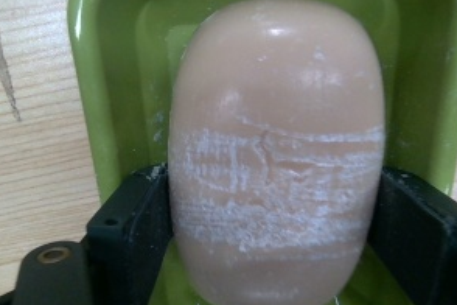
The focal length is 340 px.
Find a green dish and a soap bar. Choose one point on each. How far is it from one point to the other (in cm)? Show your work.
Green dish: pixel (131, 31), depth ≈ 9.3 cm
Soap bar: pixel (277, 137), depth ≈ 7.1 cm
Difference across the image ≈ 5.0 cm
Depth difference = 9.3 - 7.1 = 2.2 cm
Total distance = sqrt(difference across the image^2 + depth difference^2) = sqrt(5.0^2 + 2.2^2) = 5.5 cm
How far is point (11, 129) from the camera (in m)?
0.122
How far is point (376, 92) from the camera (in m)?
0.074
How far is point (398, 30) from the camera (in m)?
0.095
